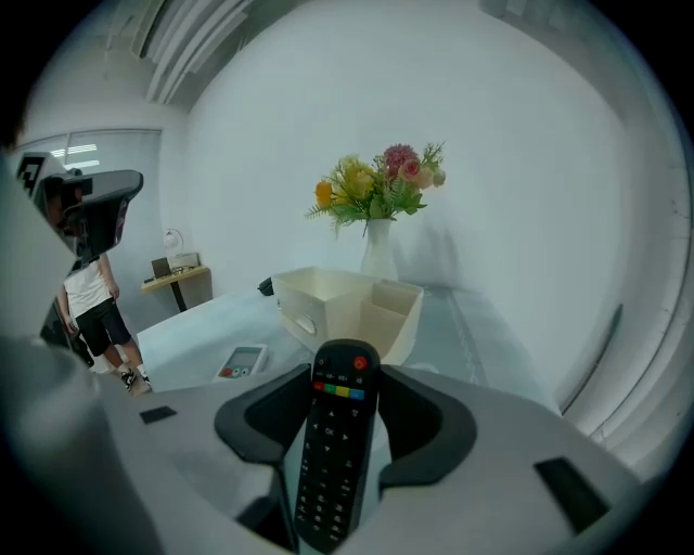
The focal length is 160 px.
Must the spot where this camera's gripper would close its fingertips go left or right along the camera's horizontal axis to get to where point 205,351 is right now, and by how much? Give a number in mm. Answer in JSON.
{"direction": "left", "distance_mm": 248}

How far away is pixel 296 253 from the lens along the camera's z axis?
2.351 feet

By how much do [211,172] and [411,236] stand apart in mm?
1404

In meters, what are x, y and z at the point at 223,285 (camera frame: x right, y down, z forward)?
(-1.002, 0.028, 1.158)

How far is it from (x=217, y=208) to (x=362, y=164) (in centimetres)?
117.2

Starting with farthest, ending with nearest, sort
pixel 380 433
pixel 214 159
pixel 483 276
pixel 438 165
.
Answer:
pixel 214 159
pixel 483 276
pixel 438 165
pixel 380 433

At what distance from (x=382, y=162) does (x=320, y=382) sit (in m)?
0.34

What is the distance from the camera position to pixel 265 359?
21.6cm

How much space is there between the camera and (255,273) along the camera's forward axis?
90.2 centimetres

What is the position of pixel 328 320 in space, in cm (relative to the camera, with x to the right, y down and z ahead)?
(-2.2, 4.5, 18.7)

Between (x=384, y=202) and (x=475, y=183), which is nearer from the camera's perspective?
(x=384, y=202)

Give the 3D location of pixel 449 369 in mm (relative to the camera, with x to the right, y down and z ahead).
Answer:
(144, 122, 192)

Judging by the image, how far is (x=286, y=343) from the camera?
26.8 centimetres

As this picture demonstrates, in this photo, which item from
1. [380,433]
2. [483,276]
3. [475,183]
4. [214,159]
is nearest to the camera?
[380,433]

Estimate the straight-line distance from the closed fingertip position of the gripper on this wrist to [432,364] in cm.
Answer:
17.7

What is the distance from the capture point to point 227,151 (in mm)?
737

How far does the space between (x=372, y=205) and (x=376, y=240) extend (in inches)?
3.00

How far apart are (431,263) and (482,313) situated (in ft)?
0.74

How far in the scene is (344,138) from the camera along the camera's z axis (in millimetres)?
475

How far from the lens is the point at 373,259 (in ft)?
1.16

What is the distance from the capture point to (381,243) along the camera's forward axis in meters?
0.35

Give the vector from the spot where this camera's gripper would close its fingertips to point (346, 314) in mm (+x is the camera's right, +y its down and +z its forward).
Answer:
(7, -11, 102)

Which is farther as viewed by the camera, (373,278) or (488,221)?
(488,221)

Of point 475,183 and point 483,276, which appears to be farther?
point 483,276

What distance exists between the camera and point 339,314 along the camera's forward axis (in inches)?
7.88

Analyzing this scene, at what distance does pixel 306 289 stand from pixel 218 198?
3.691 ft

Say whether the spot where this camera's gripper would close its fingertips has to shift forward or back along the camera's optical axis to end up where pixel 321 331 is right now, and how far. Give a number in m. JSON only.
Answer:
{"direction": "forward", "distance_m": 0.096}
